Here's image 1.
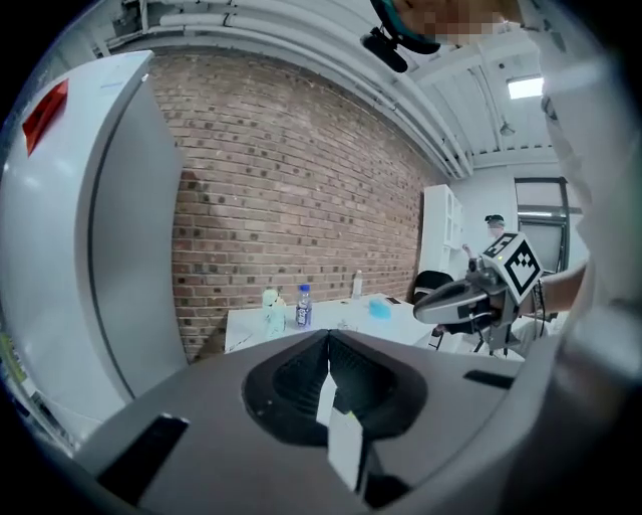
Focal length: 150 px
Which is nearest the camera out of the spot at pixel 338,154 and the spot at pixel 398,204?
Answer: The spot at pixel 338,154, I think.
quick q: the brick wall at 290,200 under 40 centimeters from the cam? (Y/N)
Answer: N.
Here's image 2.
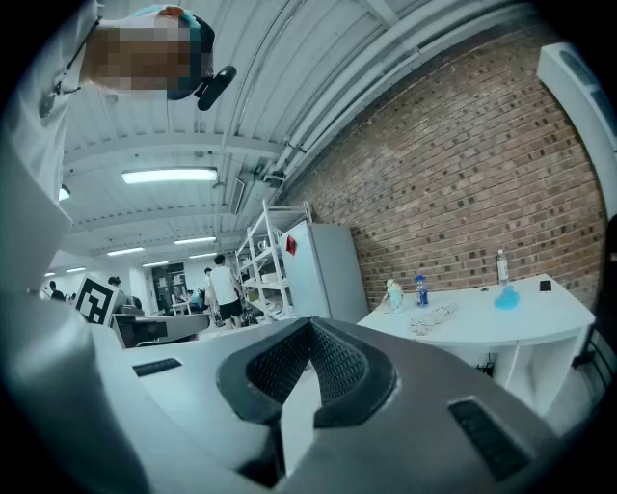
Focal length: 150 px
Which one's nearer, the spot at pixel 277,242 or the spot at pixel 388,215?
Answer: The closer one is the spot at pixel 388,215.
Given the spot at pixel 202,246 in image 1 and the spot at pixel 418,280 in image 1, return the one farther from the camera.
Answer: The more distant is the spot at pixel 418,280 in image 1.
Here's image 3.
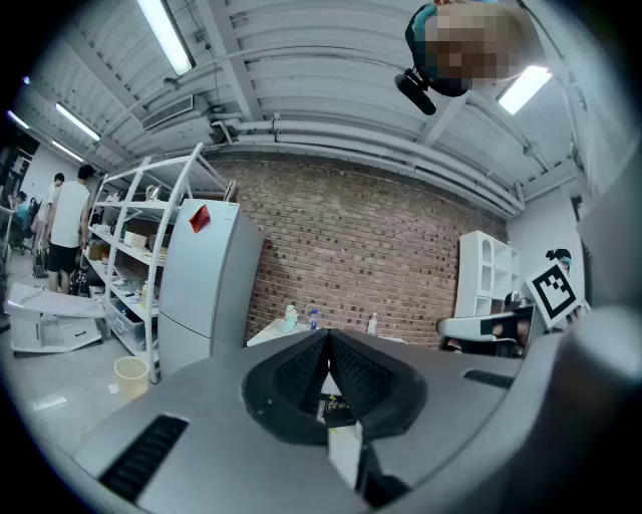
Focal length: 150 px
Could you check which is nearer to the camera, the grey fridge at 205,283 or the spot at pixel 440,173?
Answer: the grey fridge at 205,283
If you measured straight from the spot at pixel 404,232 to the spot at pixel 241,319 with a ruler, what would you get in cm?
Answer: It's about 178.2 centimeters.
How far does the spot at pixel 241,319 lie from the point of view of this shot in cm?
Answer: Approximately 115.6 centimeters.
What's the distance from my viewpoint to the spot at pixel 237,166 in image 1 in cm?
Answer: The camera is 67.1 centimeters from the spot at pixel 237,166 in image 1.
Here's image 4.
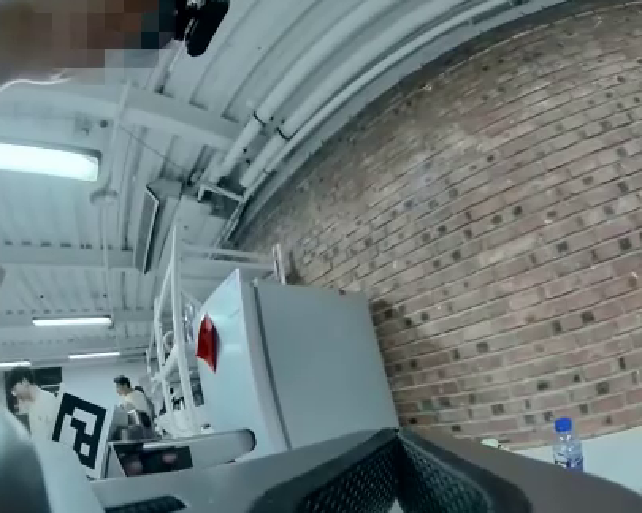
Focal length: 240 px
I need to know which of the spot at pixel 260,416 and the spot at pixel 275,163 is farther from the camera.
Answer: My answer is the spot at pixel 275,163.
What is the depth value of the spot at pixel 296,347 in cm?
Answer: That's 67.3 centimeters.
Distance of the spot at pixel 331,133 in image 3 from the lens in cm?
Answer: It's 131.6 centimeters away.
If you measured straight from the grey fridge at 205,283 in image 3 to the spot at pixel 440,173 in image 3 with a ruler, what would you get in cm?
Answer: The distance is about 236.6 centimeters.
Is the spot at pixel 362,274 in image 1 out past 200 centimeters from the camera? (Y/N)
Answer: N.
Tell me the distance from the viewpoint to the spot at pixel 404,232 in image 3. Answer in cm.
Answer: Depth: 147.2 centimeters.
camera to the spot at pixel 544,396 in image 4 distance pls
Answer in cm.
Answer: Its depth is about 44.5 centimeters.
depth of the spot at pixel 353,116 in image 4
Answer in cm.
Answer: It's about 141.8 centimeters away.
